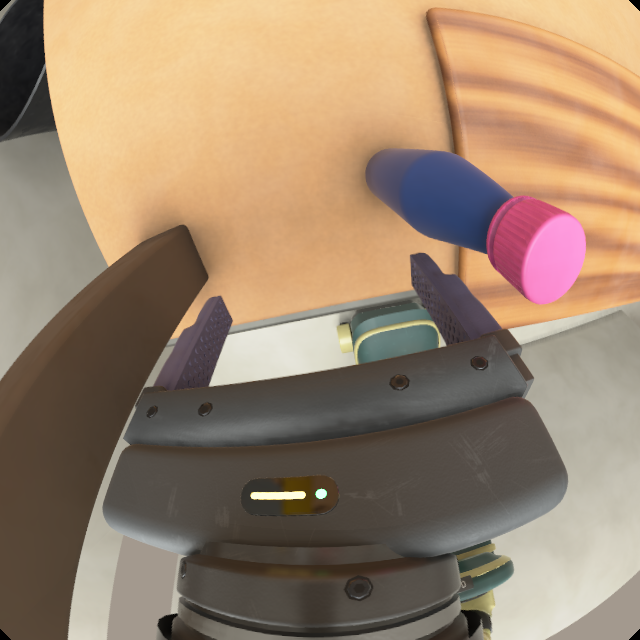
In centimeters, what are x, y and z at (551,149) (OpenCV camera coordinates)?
(19.7, -14.5, 13.3)

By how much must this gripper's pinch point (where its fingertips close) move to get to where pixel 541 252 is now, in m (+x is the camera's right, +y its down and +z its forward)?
(0.054, 0.002, -0.106)

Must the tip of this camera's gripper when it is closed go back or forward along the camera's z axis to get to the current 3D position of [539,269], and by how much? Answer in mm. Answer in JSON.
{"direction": "back", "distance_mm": 103}

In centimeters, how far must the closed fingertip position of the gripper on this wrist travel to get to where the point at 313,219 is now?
8.4

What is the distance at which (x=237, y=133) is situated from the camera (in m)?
0.16

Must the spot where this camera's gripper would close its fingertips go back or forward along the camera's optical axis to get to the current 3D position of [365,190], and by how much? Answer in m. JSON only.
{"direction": "forward", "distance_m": 0.041}

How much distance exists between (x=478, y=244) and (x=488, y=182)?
0.075 feet

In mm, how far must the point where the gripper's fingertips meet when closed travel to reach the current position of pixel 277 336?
1180

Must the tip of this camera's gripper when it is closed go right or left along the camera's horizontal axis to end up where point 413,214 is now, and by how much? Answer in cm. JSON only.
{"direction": "right", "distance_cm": 4.3}

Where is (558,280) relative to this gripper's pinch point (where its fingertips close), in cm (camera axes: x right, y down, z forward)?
(6.5, 0.8, -10.2)

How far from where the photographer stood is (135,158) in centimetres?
16.2

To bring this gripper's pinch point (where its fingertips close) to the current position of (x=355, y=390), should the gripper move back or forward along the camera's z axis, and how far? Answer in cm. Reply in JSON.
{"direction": "back", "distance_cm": 9.1}

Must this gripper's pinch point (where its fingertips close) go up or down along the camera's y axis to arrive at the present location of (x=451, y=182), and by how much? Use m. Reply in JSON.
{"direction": "up", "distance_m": 0.031}

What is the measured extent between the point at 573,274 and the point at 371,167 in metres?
0.15

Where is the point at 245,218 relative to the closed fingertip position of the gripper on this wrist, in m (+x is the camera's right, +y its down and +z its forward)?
(-0.059, -0.066, 0.052)

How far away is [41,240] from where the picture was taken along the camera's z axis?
1.609 ft

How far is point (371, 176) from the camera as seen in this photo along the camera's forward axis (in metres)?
0.16

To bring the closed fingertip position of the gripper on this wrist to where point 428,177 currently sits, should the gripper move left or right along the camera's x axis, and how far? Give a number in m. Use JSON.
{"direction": "right", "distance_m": 0.045}

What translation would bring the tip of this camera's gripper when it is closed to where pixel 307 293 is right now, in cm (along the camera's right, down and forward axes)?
(-0.9, -0.7, 9.6)

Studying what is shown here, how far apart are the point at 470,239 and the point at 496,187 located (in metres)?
0.02
